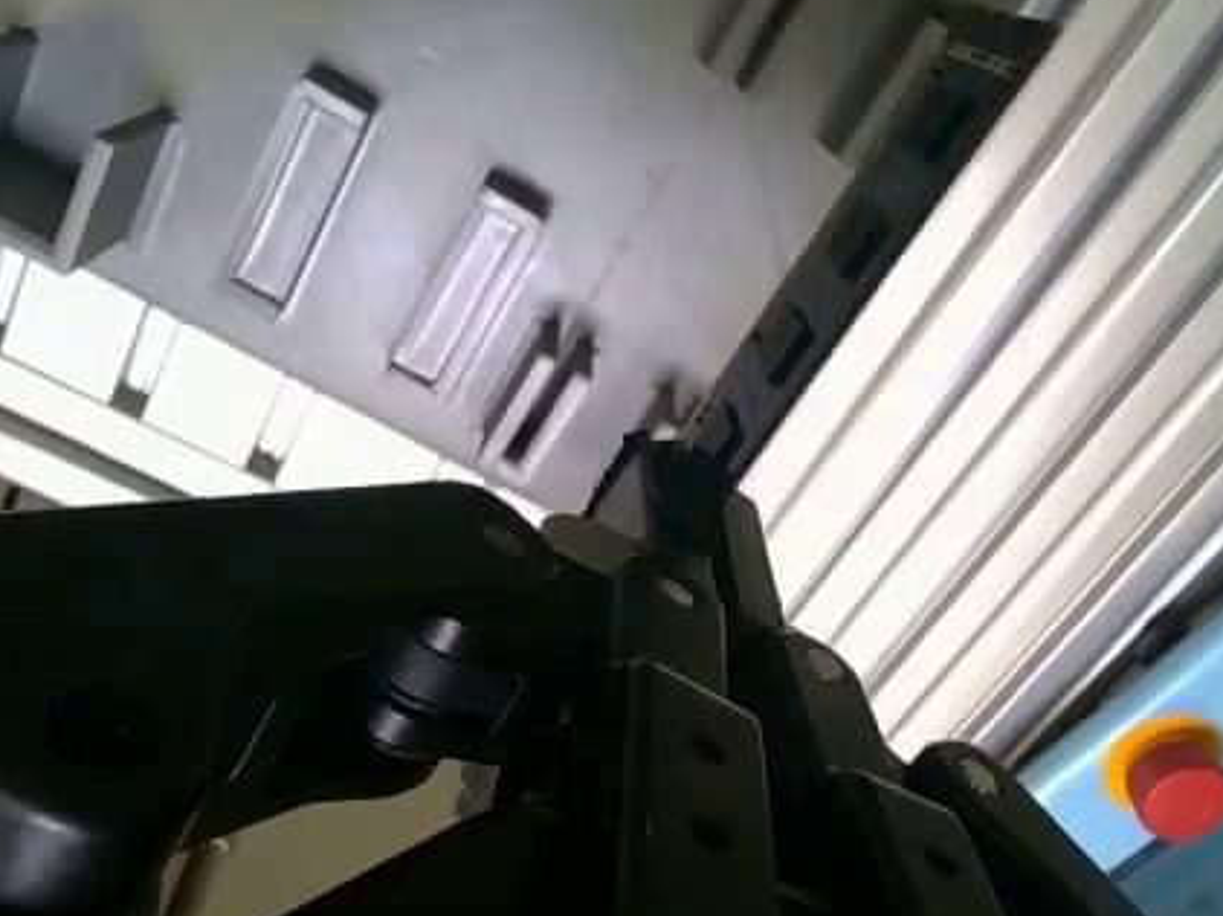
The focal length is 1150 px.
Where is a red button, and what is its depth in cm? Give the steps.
Location: (1183, 795)
Endpoints: (1155, 746), (1207, 833)
Span in the image = √((1207 - 1155)² + (833 - 746)²) = 101 px
True span ≈ 2.9 cm
Depth = focal length · true span / span in the image = 1150 · 2.9 / 101 = 33.0 cm
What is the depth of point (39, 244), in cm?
25.4
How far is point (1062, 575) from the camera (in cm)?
35.5
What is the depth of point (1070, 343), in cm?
31.7
